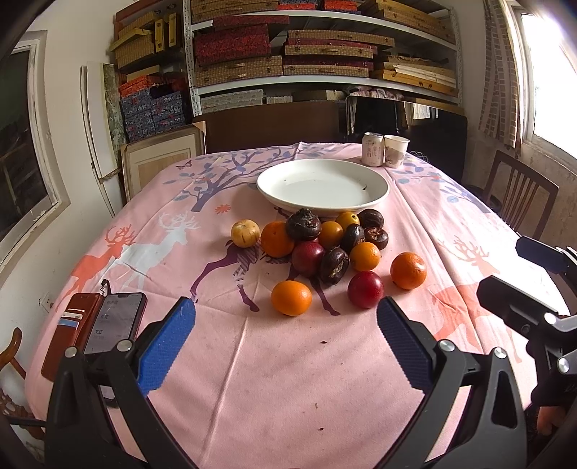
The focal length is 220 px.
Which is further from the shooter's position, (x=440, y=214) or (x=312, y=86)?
(x=312, y=86)

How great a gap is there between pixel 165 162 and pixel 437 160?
1.807 meters

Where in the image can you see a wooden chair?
(519, 202)

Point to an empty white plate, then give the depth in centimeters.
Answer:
(323, 186), 45.0 centimeters

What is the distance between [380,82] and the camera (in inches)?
41.79

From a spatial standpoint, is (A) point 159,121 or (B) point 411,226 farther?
(A) point 159,121

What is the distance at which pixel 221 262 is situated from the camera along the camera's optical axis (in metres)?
0.290

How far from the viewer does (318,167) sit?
0.511 m

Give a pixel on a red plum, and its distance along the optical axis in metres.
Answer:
(365, 284), 0.206 metres

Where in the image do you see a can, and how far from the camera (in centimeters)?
[372, 149], 53.6 centimeters

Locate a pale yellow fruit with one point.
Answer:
[245, 233]

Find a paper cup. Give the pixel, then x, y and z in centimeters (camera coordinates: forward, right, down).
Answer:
(396, 150), at (51.7, 30.0, -23.5)

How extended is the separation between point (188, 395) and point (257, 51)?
1378mm

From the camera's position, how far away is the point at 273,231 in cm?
27.8

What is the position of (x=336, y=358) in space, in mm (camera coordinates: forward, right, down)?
(170, 44, 106)

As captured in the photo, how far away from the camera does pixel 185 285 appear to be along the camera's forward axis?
257mm

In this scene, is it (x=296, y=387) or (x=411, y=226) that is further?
(x=411, y=226)

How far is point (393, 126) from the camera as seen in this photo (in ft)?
3.676

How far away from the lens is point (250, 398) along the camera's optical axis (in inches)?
5.66

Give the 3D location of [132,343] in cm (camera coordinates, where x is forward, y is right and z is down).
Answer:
(6.3, -5.9, 4.0)

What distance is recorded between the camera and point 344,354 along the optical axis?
172 millimetres

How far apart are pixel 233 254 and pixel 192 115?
50.68 inches

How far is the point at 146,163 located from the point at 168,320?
150.1cm
